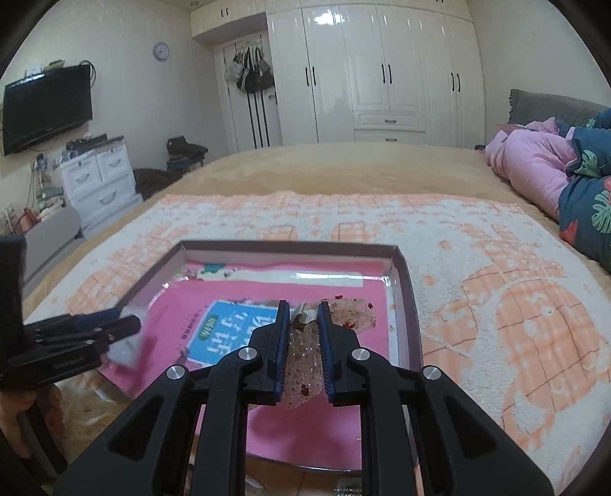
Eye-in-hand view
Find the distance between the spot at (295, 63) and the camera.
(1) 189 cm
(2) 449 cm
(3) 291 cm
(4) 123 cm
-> 1
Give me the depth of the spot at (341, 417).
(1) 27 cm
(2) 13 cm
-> 2
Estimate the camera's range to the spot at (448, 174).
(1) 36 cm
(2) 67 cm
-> 2
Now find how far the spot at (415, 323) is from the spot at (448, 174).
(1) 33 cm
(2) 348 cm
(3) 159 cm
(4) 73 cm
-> 4
